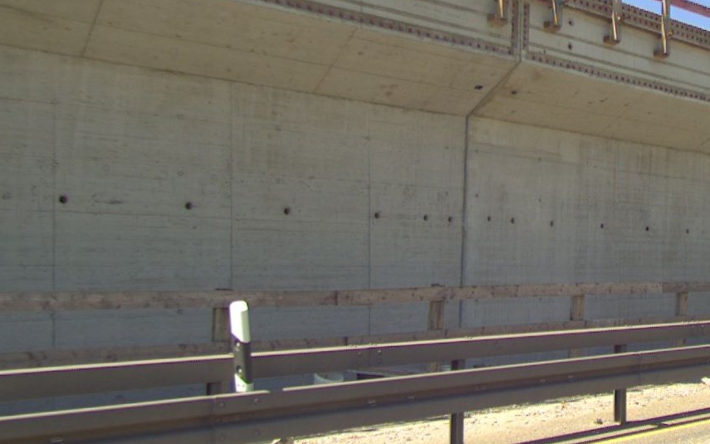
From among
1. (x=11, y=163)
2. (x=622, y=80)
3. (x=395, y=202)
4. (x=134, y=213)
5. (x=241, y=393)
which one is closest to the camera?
(x=241, y=393)

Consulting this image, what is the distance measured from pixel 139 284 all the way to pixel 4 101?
205 cm

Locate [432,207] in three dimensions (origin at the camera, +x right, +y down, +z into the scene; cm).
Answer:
(103, -19, 1079)

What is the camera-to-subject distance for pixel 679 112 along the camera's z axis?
41.0ft

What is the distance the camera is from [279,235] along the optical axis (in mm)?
9692

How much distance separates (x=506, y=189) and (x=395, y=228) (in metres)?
1.93

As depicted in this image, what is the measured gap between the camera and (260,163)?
961 centimetres

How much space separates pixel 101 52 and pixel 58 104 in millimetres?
651

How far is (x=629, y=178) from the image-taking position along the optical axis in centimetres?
1281

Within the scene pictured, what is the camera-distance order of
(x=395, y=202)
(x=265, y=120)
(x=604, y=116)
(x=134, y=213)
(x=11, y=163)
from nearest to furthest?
1. (x=11, y=163)
2. (x=134, y=213)
3. (x=265, y=120)
4. (x=395, y=202)
5. (x=604, y=116)

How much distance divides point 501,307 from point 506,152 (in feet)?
6.90

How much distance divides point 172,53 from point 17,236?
228 cm

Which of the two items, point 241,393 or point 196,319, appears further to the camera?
point 196,319

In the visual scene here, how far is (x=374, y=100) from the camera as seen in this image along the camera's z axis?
10365 mm

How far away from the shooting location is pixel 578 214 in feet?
40.0

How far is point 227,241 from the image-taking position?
30.7 feet

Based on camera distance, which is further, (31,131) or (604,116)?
(604,116)

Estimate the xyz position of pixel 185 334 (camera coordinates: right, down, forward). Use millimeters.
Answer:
(-1736, 1147, 9073)

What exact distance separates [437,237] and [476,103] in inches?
71.9

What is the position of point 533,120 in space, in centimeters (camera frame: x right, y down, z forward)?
(259, -142, 1173)

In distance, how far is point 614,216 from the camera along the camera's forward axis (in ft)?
41.4

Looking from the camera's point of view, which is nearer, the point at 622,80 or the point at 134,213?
the point at 134,213

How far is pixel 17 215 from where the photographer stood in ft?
27.5
